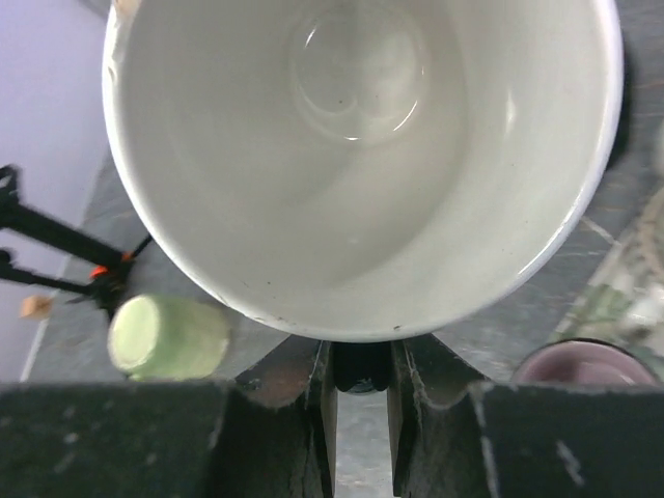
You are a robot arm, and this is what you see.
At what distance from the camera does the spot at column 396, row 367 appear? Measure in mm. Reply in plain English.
I'd estimate 86 millimetres.
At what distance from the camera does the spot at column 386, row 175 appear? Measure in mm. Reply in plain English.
I'd estimate 125 millimetres.
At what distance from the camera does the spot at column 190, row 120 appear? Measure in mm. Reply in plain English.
I'd estimate 99 millimetres.
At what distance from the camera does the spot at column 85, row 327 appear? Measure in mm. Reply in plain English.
I'd estimate 655 millimetres.
